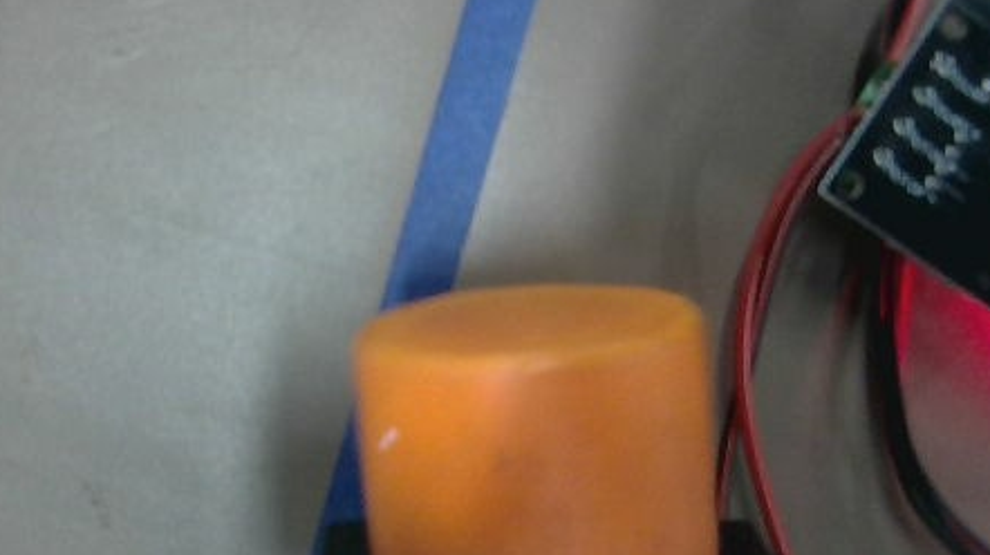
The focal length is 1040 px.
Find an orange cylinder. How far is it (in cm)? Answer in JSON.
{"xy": [536, 433], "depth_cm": 11.3}
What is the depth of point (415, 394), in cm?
11.8
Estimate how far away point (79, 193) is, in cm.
15.9
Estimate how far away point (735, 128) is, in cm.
15.6
